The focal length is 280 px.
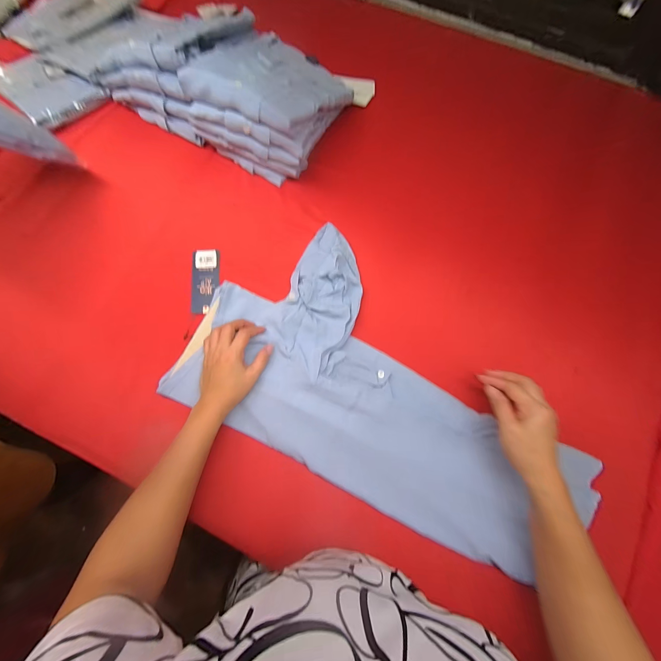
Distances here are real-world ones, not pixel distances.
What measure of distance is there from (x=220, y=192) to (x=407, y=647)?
669 mm

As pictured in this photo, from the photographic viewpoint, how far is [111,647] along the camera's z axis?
0.606 ft

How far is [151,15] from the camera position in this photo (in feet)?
2.14

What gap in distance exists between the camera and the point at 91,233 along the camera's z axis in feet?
1.72

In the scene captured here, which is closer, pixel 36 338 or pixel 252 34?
pixel 36 338

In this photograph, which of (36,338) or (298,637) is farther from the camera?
(36,338)

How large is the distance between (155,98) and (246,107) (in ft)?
0.77

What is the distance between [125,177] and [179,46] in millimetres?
249

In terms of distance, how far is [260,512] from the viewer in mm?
390

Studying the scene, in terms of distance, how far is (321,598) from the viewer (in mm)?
221

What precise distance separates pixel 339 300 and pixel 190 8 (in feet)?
2.90

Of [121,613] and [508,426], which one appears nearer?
[121,613]

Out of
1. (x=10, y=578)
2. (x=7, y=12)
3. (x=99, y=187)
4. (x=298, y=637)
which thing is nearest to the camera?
(x=298, y=637)

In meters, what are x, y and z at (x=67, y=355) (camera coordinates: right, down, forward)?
(-0.416, 0.039, 0.441)

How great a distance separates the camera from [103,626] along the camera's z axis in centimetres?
19.5

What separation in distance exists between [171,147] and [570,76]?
3.046 ft

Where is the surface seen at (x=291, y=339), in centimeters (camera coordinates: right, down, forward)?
(-6.3, 1.4, 44.8)

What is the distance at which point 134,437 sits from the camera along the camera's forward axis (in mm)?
428

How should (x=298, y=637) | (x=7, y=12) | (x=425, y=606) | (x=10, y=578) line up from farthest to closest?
(x=10, y=578), (x=7, y=12), (x=425, y=606), (x=298, y=637)

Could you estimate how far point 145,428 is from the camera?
1.415 feet

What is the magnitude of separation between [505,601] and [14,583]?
4.983 feet

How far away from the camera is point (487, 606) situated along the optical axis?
359 millimetres

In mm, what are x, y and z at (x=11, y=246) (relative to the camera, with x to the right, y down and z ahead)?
(-588, -154, 513)
